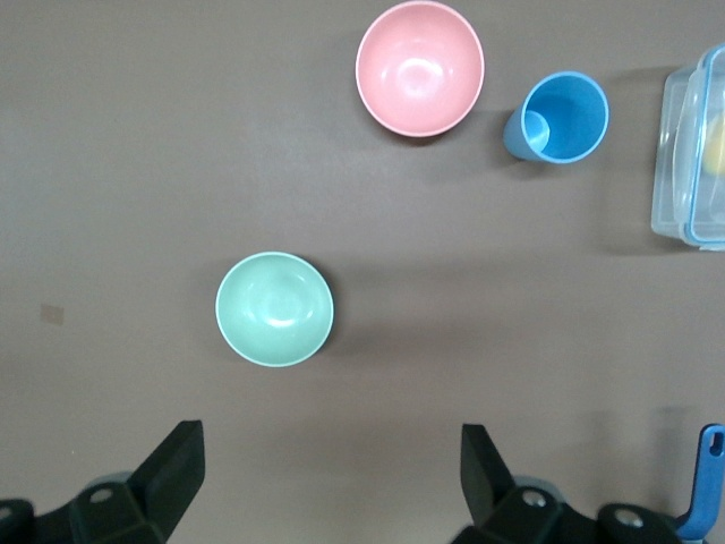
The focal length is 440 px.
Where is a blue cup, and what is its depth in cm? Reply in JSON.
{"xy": [557, 125], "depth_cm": 49.2}
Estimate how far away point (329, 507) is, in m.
0.60
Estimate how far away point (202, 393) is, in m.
0.57
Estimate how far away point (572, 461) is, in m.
0.58
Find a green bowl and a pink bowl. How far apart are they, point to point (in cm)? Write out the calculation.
Green bowl: at (275, 311), depth ≈ 55.1 cm
Pink bowl: at (419, 67), depth ≈ 49.4 cm
Difference in the image plane ≈ 33.0 cm
Depth difference = 55.1 − 49.4 = 5.7 cm
Distance = √(difference in the image plane² + depth difference²) = √(33.0² + 5.7²) = 33.5 cm
